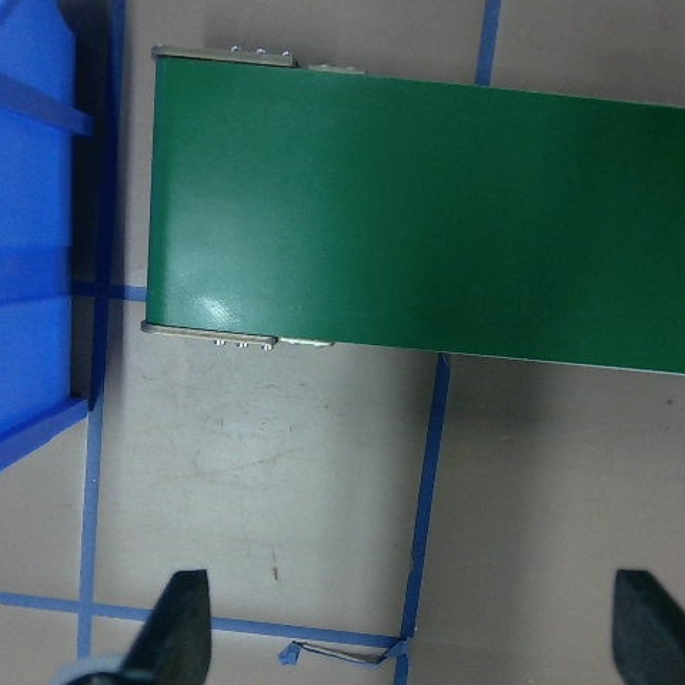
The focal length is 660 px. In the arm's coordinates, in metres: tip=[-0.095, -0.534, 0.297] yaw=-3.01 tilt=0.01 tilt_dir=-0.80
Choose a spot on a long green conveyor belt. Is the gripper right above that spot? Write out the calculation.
Long green conveyor belt: pixel (336, 207)
Going straight down, the gripper lands at: (389, 380)
Offset right in the picture ≈ -0.030 m
Offset up in the picture ≈ 0.113 m
Picture right, in the arm's axes = (cos(yaw), sin(yaw)) = (cos(-3.01), sin(-3.01)) = (-0.991, -0.131)
Picture up, in the arm's axes = (-sin(yaw), cos(yaw)) = (0.131, -0.991)
Move = offset right × picture right + offset up × picture up = -0.030 × (-0.991, -0.131) + 0.113 × (0.131, -0.991) = (0.045, -0.108) m
New position = tip + move = (-0.095, -0.534) + (0.045, -0.108) = (-0.050, -0.642) m
Distance to move = √(0.045² + (-0.108)²) = 0.117 m
Lined up (within 0.02 m)? 0.117 ≥ 0.02, so no
